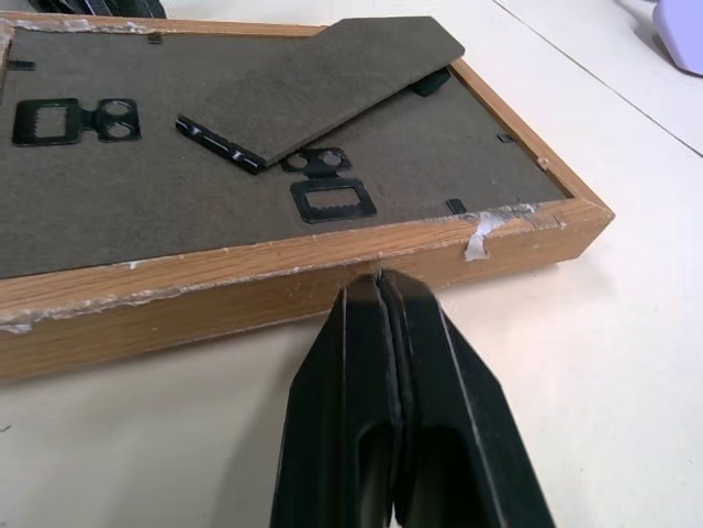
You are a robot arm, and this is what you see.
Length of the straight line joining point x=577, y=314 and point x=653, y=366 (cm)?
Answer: about 2.7 cm
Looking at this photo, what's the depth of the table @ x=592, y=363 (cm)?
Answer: about 13.4 cm
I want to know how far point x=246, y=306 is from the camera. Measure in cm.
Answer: about 9.7 cm
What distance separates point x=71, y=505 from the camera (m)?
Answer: about 0.085 m
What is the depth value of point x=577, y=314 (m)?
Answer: about 0.148 m
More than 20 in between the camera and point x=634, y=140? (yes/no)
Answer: no
